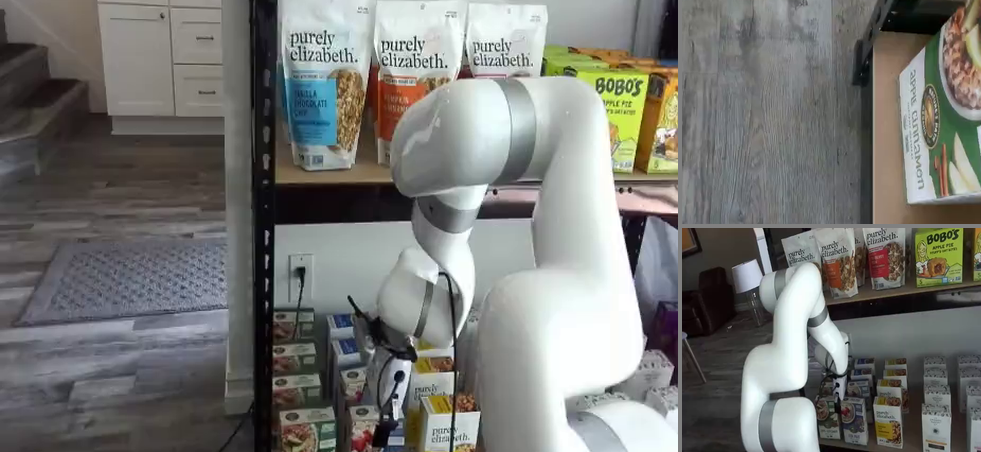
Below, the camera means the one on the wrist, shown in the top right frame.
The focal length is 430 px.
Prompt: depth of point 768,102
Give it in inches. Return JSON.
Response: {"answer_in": 19.4}

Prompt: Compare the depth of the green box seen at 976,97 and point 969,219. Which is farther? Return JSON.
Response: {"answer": "point 969,219"}

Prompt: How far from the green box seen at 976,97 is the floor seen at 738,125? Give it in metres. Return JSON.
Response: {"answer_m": 0.293}

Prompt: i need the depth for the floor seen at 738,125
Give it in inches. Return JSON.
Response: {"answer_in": 19.0}

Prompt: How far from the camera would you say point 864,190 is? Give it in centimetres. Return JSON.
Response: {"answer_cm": 44.7}

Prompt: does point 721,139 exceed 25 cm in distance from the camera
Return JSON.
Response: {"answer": true}

